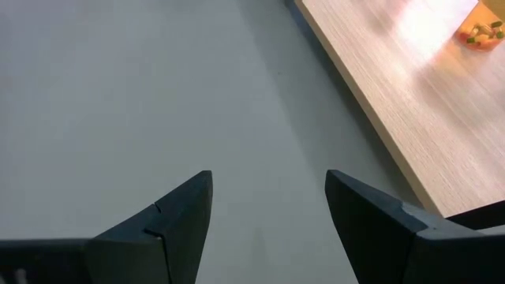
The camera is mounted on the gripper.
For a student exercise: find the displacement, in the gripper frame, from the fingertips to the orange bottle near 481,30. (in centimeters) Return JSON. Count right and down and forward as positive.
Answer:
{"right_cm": 20.9, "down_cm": -7.0, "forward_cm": 16.9}
